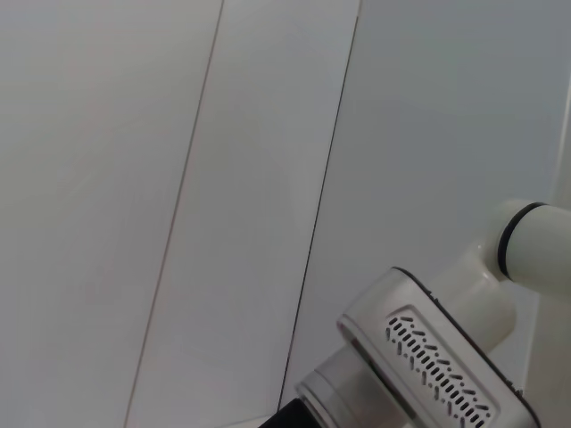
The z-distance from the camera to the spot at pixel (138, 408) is 66.0 centimeters.
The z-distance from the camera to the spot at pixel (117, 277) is 60.0 centimeters.
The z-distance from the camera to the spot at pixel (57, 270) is 53.5 centimeters.
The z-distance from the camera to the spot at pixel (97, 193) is 56.4 centimeters.
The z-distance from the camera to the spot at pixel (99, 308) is 58.6 centimeters.
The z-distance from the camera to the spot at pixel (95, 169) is 55.8 centimeters.
